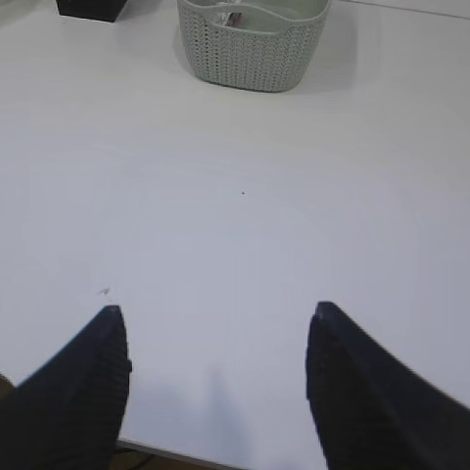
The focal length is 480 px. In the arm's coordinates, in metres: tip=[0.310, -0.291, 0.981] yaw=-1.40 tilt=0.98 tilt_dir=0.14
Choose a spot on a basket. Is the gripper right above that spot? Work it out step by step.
Basket: pixel (251, 44)
Where the gripper would land: (194, 437)
Error right in the image ≈ 0.052 m
Error up in the image ≈ 0.345 m
Image right, in the arm's axes = (cos(yaw), sin(yaw)) = (cos(-1.40), sin(-1.40)) = (0.170, -0.985)
Image up, in the arm's axes = (-sin(yaw), cos(yaw)) = (0.985, 0.170)
Move = error right * image right + error up * image up = 0.052 * (0.170, -0.985) + 0.345 * (0.985, 0.170) = (0.349, 0.007) m
Goal = tip + move = (0.310, -0.291) + (0.349, 0.007) = (0.659, -0.284) m
Distance to move = sqrt(0.349^2 + 0.007^2) = 0.349 m
Lined up (within 0.02 m)? 0.349 >= 0.02, so no
